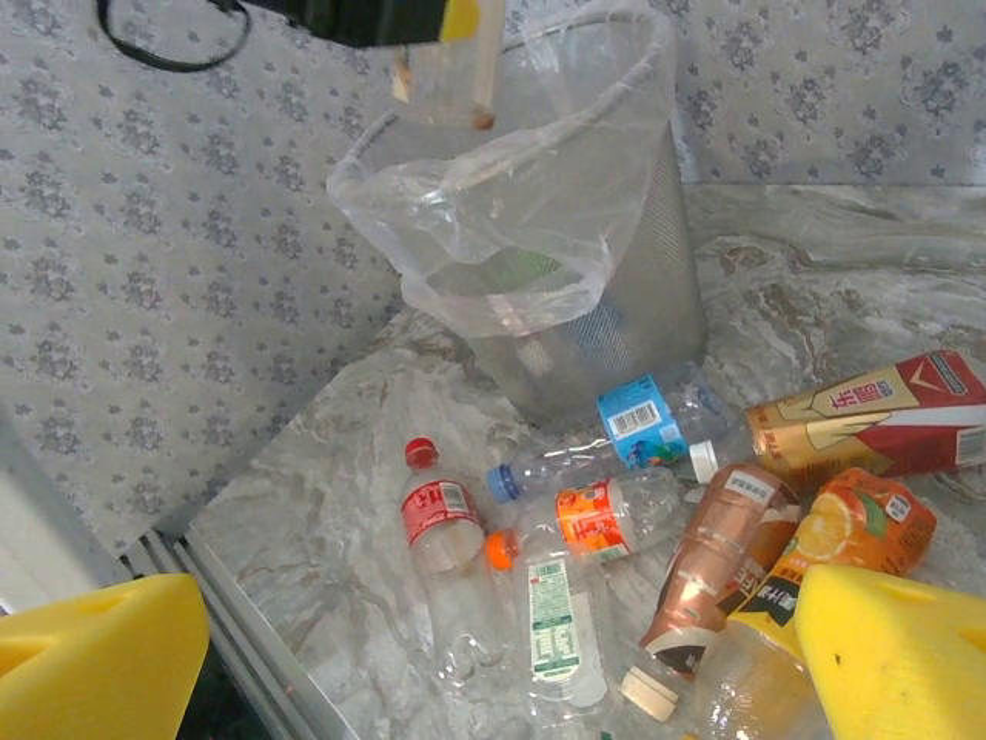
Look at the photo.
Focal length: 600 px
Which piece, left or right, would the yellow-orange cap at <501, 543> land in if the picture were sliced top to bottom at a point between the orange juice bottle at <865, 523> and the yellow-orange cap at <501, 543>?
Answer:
left
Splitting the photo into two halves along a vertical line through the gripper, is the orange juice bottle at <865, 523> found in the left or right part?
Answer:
right
